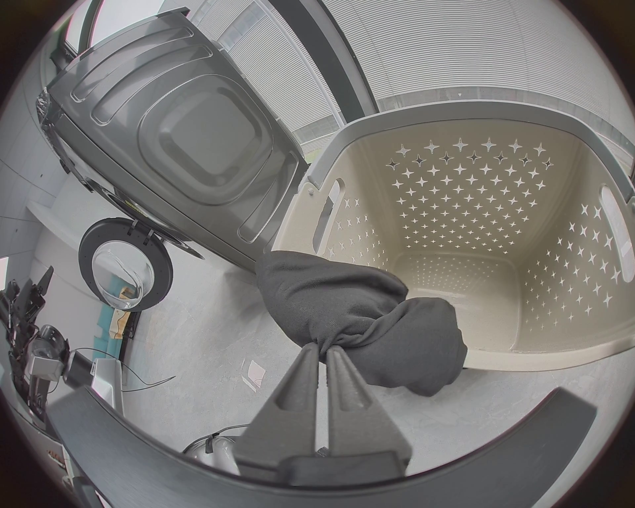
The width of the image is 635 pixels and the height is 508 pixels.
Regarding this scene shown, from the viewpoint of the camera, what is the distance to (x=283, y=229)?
0.155 meters

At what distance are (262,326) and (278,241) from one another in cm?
52.1

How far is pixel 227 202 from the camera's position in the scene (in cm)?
31.8

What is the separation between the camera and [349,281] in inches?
4.89

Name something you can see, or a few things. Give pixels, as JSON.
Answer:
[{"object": "cloth", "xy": [322, 348]}, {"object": "open door", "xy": [125, 265]}]

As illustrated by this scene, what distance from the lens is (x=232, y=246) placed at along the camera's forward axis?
1.112 feet

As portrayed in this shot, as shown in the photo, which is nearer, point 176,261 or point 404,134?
point 404,134

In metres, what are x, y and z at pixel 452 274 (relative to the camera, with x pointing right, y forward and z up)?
(0.324, 0.345, -0.050)

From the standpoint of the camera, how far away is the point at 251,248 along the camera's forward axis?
37.7 centimetres

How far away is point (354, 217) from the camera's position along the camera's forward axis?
25.9 centimetres

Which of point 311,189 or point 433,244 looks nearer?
point 311,189

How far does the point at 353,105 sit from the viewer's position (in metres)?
0.399

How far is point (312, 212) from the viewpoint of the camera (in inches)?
7.32

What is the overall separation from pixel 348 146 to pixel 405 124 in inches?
3.29

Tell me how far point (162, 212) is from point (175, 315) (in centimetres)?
113.3

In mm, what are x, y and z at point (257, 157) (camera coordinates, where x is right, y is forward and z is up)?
(-142, 362, 228)

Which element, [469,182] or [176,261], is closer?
[469,182]

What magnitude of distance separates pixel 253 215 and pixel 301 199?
241 mm
